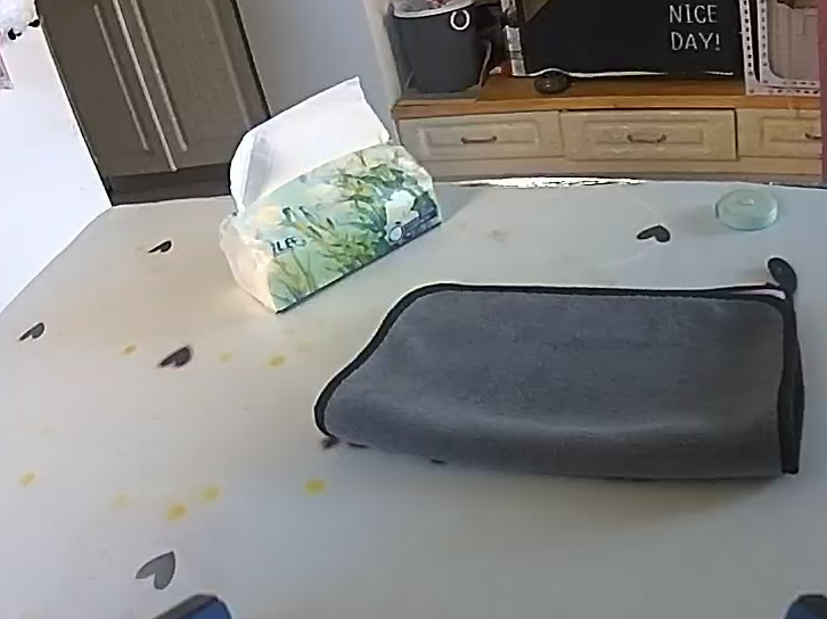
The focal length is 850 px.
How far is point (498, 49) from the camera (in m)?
2.397
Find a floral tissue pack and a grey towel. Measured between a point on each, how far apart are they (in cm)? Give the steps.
Floral tissue pack: pixel (328, 190), depth: about 68.2 cm
Grey towel: pixel (556, 380), depth: about 54.5 cm
Difference across the image: about 24.3 cm
Depth difference = 68.2 - 54.5 = 13.7 cm
Total distance = sqrt(difference across the image^2 + depth difference^2) = sqrt(24.3^2 + 13.7^2) = 27.9 cm
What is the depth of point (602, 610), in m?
0.420
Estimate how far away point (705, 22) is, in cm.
202.7
